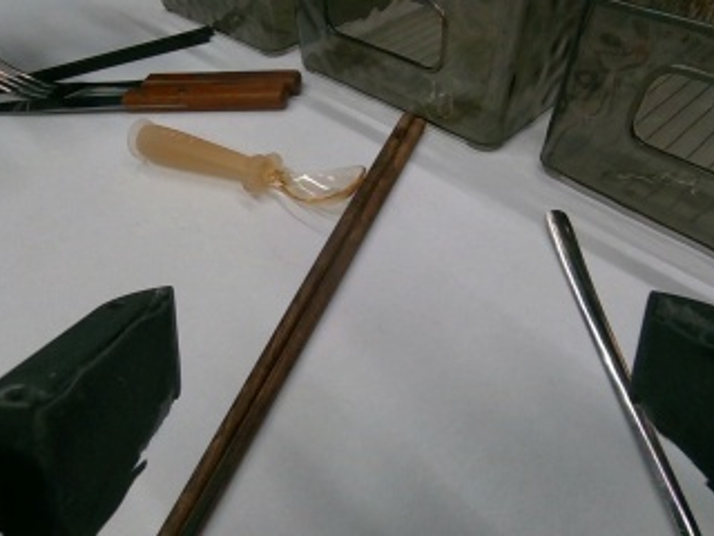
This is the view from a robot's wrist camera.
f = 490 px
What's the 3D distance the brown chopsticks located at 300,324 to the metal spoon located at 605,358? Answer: I get 10.5 centimeters.
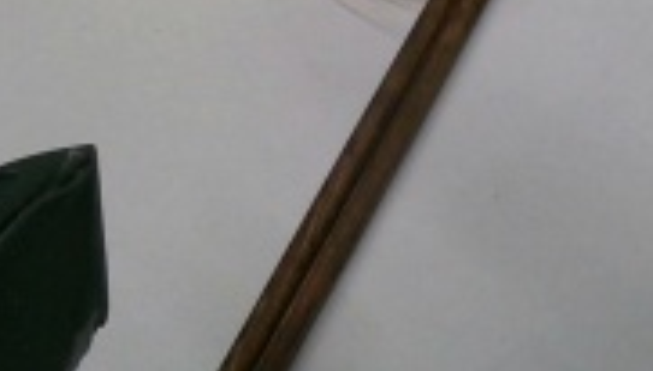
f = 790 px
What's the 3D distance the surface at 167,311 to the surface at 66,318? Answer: I get 7.8 centimeters.
